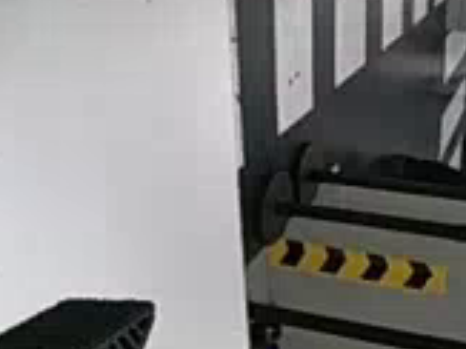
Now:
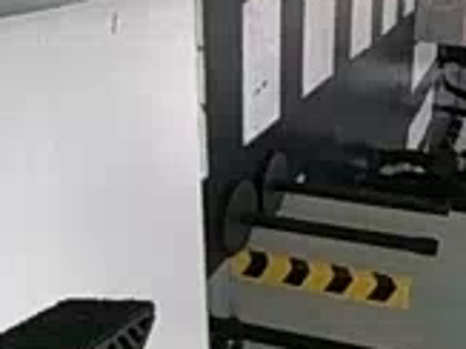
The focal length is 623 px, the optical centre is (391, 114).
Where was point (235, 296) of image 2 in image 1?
[274, 283]
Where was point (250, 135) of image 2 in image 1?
[284, 126]
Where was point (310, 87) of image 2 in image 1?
[342, 77]
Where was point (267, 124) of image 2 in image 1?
[300, 114]
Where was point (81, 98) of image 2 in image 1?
[118, 66]
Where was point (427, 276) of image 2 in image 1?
[463, 262]
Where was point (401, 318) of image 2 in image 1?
[438, 304]
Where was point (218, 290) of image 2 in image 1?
[257, 277]
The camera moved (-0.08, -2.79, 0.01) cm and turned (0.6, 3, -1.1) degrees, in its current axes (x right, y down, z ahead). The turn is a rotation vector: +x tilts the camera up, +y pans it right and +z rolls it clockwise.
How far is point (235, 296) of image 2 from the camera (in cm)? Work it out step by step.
Match in image 1: (274, 283)
Lens distortion: small
With the camera's turn undone = (274, 283) rotated by (-0.6, -3, 1.1) degrees = (236, 289)
Disparity in y = 289 - 296 = -7 px, too small to triangulate
Depth by eye: about 279.7 cm
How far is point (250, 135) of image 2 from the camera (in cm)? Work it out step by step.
Match in image 1: (284, 126)
Lens distortion: small
With the camera's turn undone = (284, 126) rotated by (-0.6, -3, 1.1) degrees = (250, 130)
Disparity in y = 130 - 135 = -5 px, too small to triangulate
Depth by eye: about 278.1 cm
